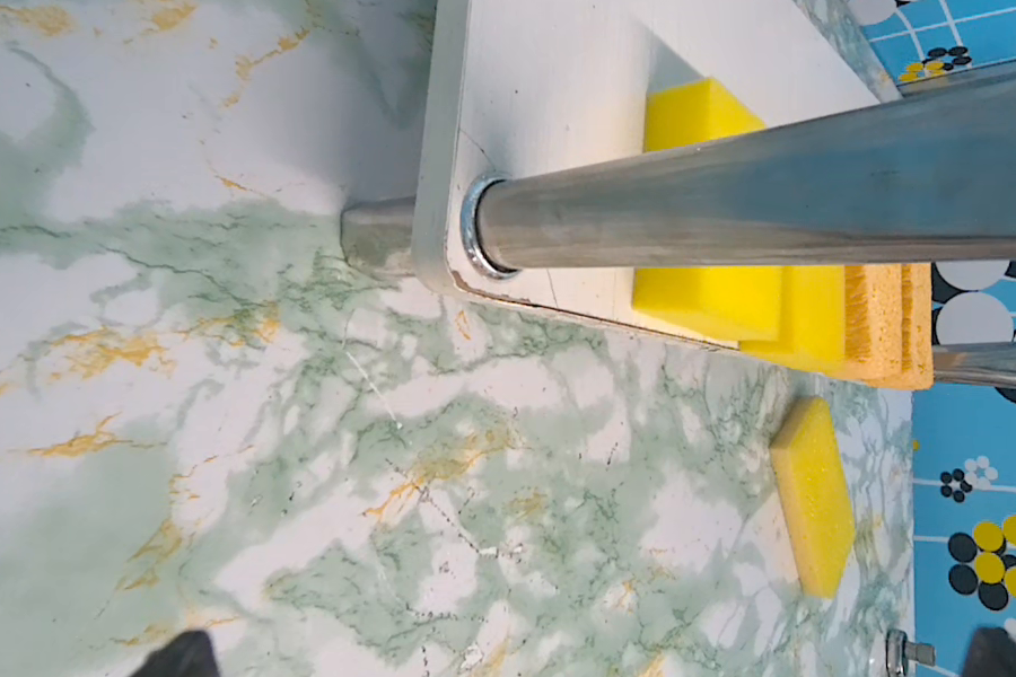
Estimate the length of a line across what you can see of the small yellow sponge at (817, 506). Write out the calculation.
Physical size ~ 13.7 cm
Endpoints: (794, 405), (837, 592)
Size in pixels = sqrt((837 - 794)**2 + (592 - 405)**2) = 192 px
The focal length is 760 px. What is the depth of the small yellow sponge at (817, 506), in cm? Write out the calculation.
Depth = focal length * physical size / size in pixels = 760 * 13.7 / 192 = 54.2 cm
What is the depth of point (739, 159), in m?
0.18
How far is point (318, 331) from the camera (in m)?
0.25
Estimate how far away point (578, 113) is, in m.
0.27
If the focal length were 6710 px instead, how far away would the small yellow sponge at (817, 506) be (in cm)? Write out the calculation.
Depth = focal length * physical size / size in pixels = 6710 * 13.7 / 192 = 478.8 cm
